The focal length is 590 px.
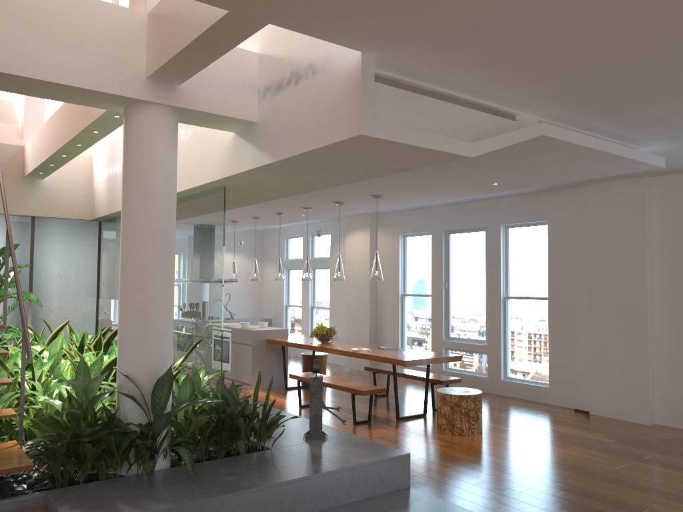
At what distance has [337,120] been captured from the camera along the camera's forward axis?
10.7 feet

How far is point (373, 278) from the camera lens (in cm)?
678

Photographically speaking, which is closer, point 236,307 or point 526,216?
point 526,216

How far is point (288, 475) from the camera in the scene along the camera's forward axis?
11.3 ft

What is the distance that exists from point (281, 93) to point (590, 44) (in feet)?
5.95

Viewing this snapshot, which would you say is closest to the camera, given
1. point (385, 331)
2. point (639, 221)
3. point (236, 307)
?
point (639, 221)

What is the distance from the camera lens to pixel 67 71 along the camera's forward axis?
130 inches

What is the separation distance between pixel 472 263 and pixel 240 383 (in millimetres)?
3813

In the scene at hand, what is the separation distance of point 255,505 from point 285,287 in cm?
954

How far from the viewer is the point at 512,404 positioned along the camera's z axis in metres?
7.45

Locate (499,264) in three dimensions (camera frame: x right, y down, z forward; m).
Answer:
(2.18, 0.12, 8.18)

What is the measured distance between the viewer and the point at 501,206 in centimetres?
819

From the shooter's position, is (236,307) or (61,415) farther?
(236,307)

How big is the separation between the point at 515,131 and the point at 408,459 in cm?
228

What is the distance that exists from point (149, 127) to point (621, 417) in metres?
5.85

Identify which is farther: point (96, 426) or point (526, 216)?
point (526, 216)

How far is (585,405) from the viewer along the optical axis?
709 centimetres

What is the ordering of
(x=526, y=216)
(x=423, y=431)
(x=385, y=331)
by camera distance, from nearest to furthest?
1. (x=423, y=431)
2. (x=526, y=216)
3. (x=385, y=331)

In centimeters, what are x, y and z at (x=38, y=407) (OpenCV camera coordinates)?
(-213, 107, 415)

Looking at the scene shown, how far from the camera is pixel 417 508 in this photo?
139 inches

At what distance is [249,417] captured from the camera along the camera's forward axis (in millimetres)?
3948

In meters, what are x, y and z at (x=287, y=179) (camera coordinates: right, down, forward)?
(-0.41, -0.57, 4.44)

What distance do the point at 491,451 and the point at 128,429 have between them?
327 cm
